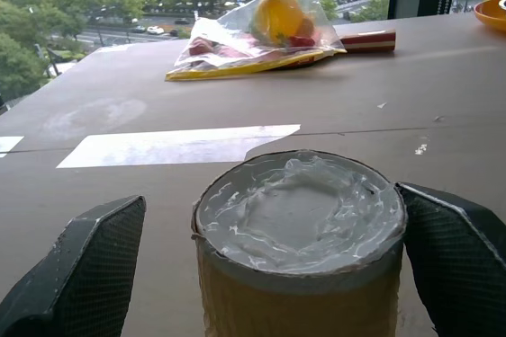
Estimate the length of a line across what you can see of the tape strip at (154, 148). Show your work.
True size: about 19.8 cm
Opposite edges: (70, 153), (269, 142)
Size in the image = sqrt((269 - 70)^2 + (153 - 142)^2) = 199 px
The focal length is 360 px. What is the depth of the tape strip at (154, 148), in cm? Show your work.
Distance = focal length * true size / size in the image = 360 * 19.8 / 199 = 35.8 cm
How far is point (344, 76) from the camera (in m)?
0.46
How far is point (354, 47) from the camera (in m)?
0.51
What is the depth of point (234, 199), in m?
0.09
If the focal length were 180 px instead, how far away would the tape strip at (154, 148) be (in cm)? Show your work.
Distance = focal length * true size / size in the image = 180 * 19.8 / 199 = 17.9 cm
